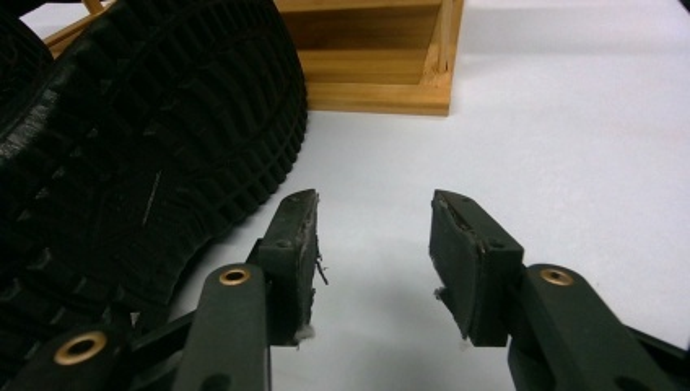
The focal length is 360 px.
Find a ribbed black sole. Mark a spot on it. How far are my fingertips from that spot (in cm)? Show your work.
Where the fingertips would meet: pixel (372, 215), depth ~ 11.2 cm
Ribbed black sole: pixel (152, 140), depth ~ 12.4 cm
Forward = object depth - fingertip depth = 12.4 - 11.2 = 1.2 cm
Right of the fingertips ~ -7.7 cm
Down from the fingertips ~ -2.6 cm
Distance = sqrt(forward**2 + right**2 + down**2) = sqrt(1.2**2 + (-7.7)**2 + (-2.6)**2) = 8.2 cm
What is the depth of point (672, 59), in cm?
22.6
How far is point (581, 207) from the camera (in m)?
0.159
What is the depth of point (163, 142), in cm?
12.8
